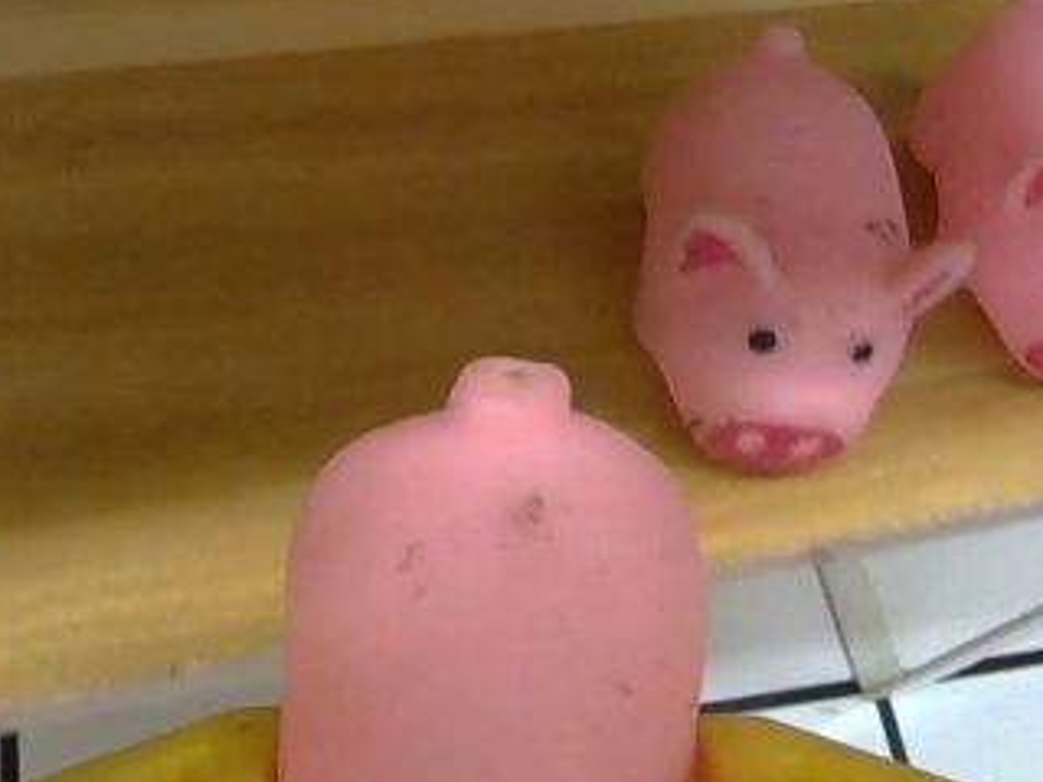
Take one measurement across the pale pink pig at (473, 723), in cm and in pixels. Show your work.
True span ≈ 2.7 cm
Edges: (282, 699), (694, 752)
Apparent span = sqrt((694 - 282)^2 + (752 - 699)^2) = 415 px
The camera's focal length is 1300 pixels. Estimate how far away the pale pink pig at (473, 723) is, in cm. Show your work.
Distance = focal length * true span / apparent span = 1300 * 2.7 / 415 = 8.5 cm
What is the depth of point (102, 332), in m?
0.149
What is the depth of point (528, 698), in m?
0.080
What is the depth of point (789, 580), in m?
0.321
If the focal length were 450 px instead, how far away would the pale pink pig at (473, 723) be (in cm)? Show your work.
Distance = focal length * true span / apparent span = 450 * 2.7 / 415 = 2.9 cm
